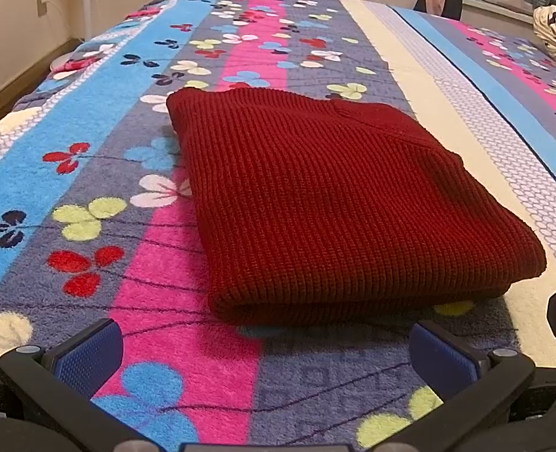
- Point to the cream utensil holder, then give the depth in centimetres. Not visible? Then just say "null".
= null
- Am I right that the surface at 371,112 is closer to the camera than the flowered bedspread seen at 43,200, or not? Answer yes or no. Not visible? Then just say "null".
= No
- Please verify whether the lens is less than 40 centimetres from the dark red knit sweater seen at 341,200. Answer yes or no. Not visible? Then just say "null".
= Yes
